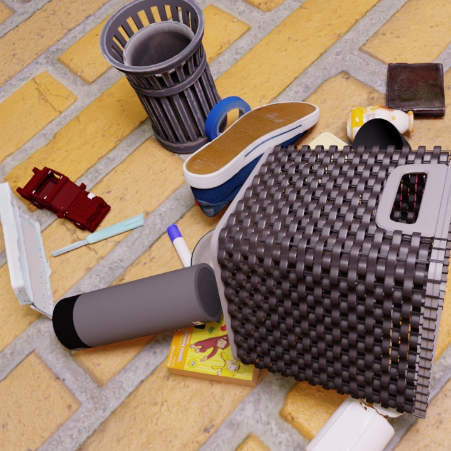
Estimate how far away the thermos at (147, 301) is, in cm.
82.8
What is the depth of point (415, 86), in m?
0.987
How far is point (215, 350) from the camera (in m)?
0.812
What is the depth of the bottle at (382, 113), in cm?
95.7
